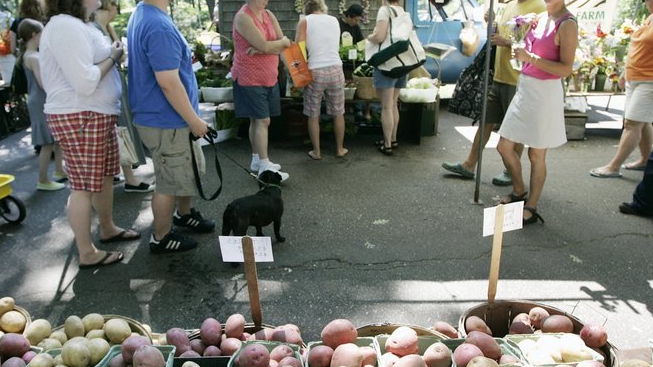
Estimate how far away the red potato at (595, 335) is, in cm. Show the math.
Opposite edges: (580, 336), (608, 336)
True size ≈ 11.3 cm
Size in pixels = 608 - 580 = 28 px
Focal length ≈ 510 px
Depth = focal length · true size / size in pixels = 510 · 11.3 / 28 = 205.8 cm
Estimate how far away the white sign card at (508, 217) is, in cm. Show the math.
Opposite edges: (482, 223), (522, 214)
True size ≈ 18.8 cm
Size in pixels = √((522 - 482)² + (223 - 214)²) = 41 px
Depth = focal length · true size / size in pixels = 510 · 18.8 / 41 = 233.9 cm
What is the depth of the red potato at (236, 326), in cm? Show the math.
Opposite edges: (235, 313), (235, 338)
True size ≈ 10.5 cm
Size in pixels = 338 - 313 = 25 px
Depth = focal length · true size / size in pixels = 510 · 10.5 / 25 = 214.2 cm
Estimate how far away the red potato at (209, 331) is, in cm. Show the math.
Opposite edges: (211, 317), (211, 345)
True size ≈ 11.7 cm
Size in pixels = 345 - 317 = 28 px
Depth = focal length · true size / size in pixels = 510 · 11.7 / 28 = 213.1 cm
